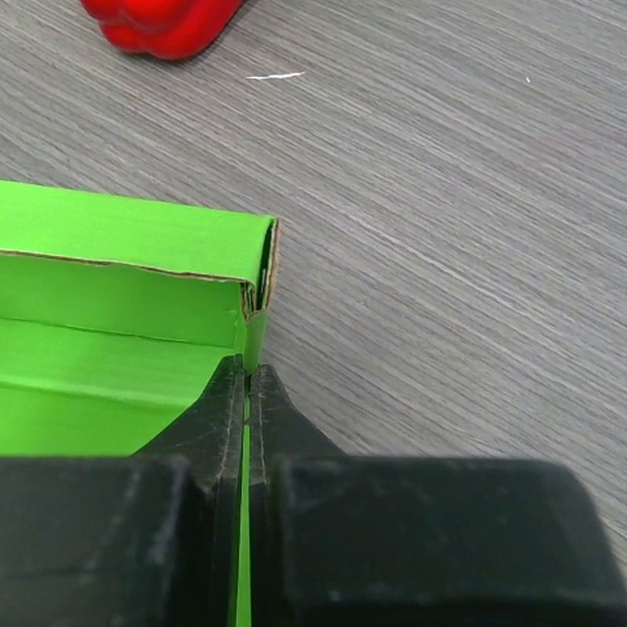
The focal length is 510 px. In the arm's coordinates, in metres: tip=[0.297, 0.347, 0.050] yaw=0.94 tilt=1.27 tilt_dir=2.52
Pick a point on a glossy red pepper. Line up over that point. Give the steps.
Glossy red pepper: at (163, 29)
Going straight down, the gripper lands at: (247, 374)
Offset right in the image: about -0.036 m
Offset up in the image: about 0.144 m
Image right, in the arm's axes = (cos(yaw), sin(yaw)) = (cos(0.94), sin(0.94)) = (0.590, 0.808)
Image up, in the arm's axes = (-sin(yaw), cos(yaw)) = (-0.808, 0.590)
Move = offset right * image right + offset up * image up = -0.036 * (0.590, 0.808) + 0.144 * (-0.808, 0.590) = (-0.138, 0.056) m
New position = tip + move = (0.297, 0.347) + (-0.138, 0.056) = (0.159, 0.403) m
Distance to move = sqrt((-0.138)^2 + 0.056^2) = 0.149 m
Already lined up (within 0.02 m)? 0.149 >= 0.02, so no
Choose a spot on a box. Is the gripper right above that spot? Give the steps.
Box: at (79, 314)
Going straight down, the gripper lands at: (247, 374)
Offset right in the image: about -0.061 m
Offset up in the image: about 0.028 m
Image right, in the arm's axes = (cos(yaw), sin(yaw)) = (cos(0.94), sin(0.94)) = (0.590, 0.808)
Image up, in the arm's axes = (-sin(yaw), cos(yaw)) = (-0.808, 0.590)
Move = offset right * image right + offset up * image up = -0.061 * (0.590, 0.808) + 0.028 * (-0.808, 0.590) = (-0.059, -0.033) m
New position = tip + move = (0.297, 0.347) + (-0.059, -0.033) = (0.238, 0.314) m
Distance to move = sqrt((-0.059)^2 + (-0.033)^2) = 0.068 m
Lined up (within 0.02 m)? 0.068 >= 0.02, so no
